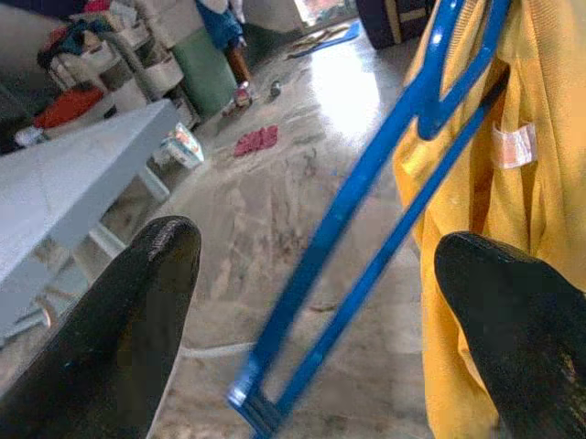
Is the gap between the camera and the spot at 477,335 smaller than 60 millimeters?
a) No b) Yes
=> a
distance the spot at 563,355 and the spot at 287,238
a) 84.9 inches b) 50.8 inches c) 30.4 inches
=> b
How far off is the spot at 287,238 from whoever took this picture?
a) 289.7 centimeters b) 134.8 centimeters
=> b
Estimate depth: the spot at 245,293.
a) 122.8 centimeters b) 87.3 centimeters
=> a
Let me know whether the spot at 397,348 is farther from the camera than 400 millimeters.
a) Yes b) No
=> a
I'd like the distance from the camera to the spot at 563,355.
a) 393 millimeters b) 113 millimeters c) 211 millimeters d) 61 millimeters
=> d
